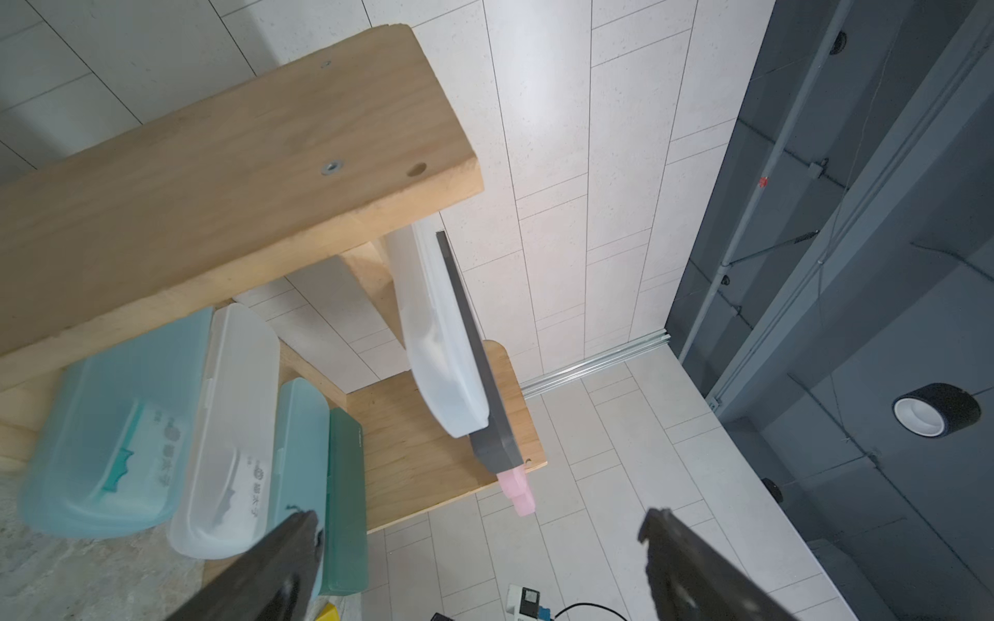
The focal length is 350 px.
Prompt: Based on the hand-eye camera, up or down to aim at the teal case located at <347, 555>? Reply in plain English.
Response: Down from the camera's view.

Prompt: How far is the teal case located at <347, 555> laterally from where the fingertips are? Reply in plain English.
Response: 148mm left.

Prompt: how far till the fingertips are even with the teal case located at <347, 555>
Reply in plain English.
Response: Close to 171mm.

